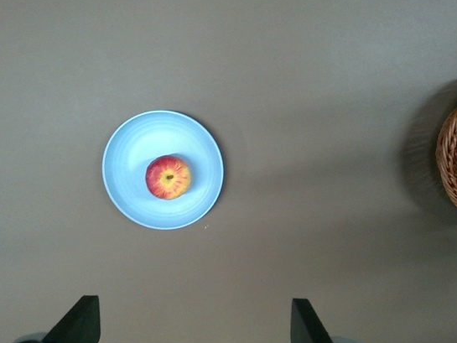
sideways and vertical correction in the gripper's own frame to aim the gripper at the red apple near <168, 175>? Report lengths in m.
Go 0.064 m left and 0.062 m up.
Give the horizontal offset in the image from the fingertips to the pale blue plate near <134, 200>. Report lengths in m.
It comes to 0.133 m left.
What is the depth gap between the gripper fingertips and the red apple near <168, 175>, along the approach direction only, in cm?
33.7 cm.
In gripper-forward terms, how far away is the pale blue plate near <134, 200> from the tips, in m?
About 0.403 m, forward only.
